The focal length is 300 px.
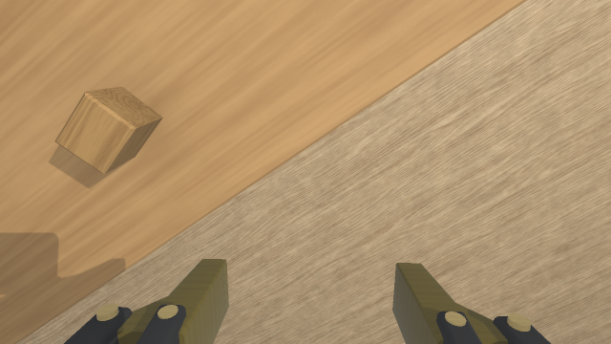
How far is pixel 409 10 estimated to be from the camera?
0.170 meters

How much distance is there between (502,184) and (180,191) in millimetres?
1304

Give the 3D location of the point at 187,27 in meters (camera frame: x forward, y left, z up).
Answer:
(0.170, 0.068, 0.083)

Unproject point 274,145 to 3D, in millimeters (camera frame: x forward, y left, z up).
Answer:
(195, 20, 17)

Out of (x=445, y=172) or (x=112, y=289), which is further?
(x=112, y=289)

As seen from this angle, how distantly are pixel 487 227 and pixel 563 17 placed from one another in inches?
31.24

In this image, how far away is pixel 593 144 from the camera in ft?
3.697

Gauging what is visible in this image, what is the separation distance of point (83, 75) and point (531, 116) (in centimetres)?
132.8

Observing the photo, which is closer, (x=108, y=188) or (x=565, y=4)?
(x=108, y=188)

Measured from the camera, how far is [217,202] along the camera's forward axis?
0.209m

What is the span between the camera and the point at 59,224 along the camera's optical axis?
0.212m

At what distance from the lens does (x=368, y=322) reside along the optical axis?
4.619 ft

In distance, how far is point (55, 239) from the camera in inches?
8.51

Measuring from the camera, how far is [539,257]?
130.0 centimetres

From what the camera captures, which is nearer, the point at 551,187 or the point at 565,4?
the point at 565,4

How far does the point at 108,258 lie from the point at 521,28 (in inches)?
50.09

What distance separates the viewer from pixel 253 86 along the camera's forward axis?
182 mm
